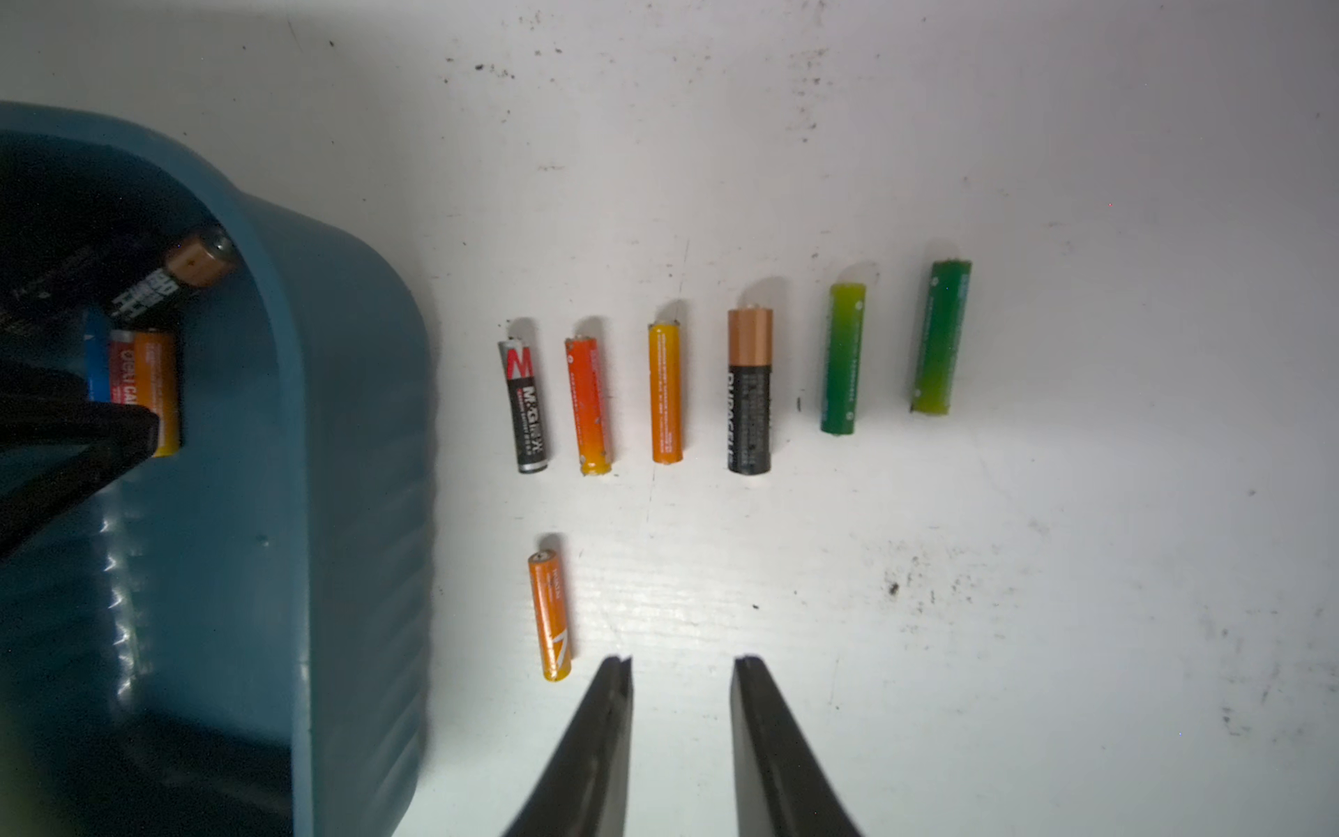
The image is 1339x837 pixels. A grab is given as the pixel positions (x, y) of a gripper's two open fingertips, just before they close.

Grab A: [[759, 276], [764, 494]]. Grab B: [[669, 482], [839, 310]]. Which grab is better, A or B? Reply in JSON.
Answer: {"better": "A", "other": "blocked"}

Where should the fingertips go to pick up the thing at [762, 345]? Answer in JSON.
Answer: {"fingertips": [[695, 390], [804, 389]]}

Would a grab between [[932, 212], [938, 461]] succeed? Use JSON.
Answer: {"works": true}

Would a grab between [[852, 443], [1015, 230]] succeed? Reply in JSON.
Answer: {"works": false, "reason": "slips"}

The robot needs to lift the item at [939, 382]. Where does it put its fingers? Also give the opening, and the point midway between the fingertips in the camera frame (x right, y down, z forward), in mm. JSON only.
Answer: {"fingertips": [[915, 469], [957, 202]], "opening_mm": 76, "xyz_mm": [82, -22, 144]}

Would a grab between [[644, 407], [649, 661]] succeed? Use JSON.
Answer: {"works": false, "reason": "finger_hits_object"}

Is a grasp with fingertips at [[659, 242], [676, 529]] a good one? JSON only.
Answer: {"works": true}

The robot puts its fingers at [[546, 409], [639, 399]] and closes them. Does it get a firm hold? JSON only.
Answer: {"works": false, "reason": "blocked"}

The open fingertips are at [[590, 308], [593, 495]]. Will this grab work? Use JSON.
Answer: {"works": true}

